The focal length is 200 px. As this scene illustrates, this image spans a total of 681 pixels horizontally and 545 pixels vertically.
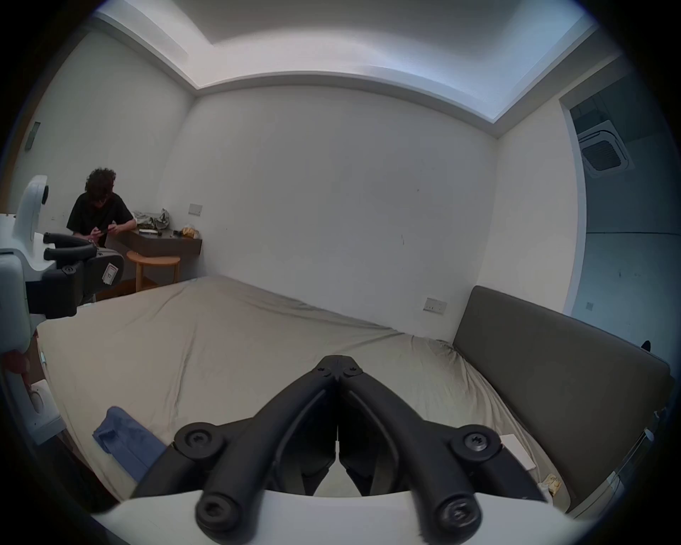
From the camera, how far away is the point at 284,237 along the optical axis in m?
1.43

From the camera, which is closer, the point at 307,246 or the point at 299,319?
the point at 299,319

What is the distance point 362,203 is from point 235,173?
1.10 m

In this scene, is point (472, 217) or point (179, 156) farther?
point (179, 156)

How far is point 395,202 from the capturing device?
1333mm

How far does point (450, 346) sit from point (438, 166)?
1.37 m

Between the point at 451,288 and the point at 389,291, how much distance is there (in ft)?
1.57

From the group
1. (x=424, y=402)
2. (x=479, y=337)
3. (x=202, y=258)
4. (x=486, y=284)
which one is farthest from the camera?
(x=202, y=258)

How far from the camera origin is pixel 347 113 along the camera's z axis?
128.6 centimetres

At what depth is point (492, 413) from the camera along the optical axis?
22.21 inches

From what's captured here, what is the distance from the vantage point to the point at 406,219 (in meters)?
1.34

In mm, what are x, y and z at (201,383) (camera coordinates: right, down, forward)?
(-418, 334, 452)

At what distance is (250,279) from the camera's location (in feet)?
4.89

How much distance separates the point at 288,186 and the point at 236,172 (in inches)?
20.87

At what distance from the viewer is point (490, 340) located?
3.053 feet

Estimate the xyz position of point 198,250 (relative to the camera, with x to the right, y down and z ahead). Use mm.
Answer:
(-1256, -200, 1481)

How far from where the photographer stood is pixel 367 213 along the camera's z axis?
1359 millimetres

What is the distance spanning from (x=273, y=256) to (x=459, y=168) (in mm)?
1601

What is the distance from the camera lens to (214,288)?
1.18 metres

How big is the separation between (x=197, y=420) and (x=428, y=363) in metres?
1.08

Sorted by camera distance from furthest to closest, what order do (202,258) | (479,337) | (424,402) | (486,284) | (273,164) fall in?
(202,258) > (273,164) > (486,284) > (479,337) > (424,402)

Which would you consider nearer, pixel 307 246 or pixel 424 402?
pixel 424 402

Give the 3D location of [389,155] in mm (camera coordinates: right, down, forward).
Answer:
(364, -864, 1299)
